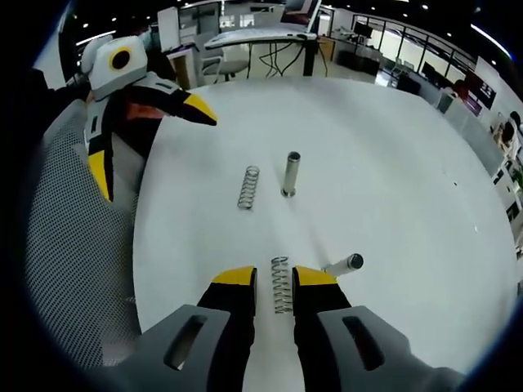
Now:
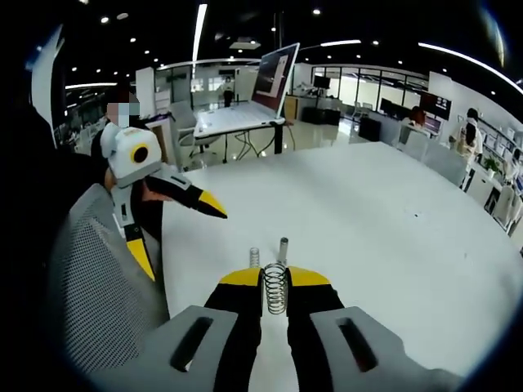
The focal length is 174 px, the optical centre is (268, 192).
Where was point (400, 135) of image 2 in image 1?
[439, 103]
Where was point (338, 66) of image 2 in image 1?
[382, 20]
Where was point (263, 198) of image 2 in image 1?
[279, 113]
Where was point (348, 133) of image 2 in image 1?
[385, 85]
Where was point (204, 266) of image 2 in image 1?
[186, 186]
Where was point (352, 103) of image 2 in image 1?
[393, 58]
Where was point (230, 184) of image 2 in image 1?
[242, 97]
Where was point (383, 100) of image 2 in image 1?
[426, 64]
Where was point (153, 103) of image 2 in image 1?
[177, 38]
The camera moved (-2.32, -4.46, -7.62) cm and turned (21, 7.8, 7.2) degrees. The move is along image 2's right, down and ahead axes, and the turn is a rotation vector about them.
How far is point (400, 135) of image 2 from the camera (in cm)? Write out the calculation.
Same point in image 1: (439, 103)
Lens distortion: too large to triangulate
Depth by eye: about 179.9 cm
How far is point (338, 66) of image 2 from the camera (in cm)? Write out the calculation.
Same point in image 1: (382, 20)
Lens distortion: too large to triangulate
Depth by eye: about 461.1 cm
